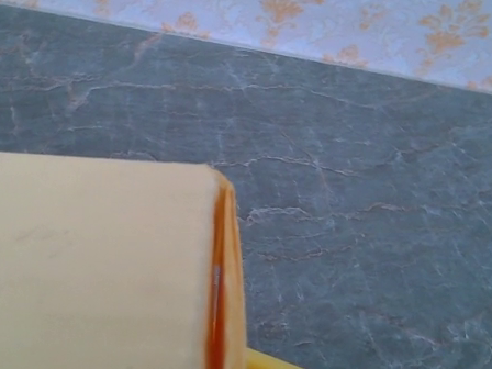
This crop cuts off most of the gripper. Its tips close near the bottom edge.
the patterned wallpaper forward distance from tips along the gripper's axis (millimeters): 303
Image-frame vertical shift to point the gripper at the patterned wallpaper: up
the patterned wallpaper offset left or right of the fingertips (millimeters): 200 right
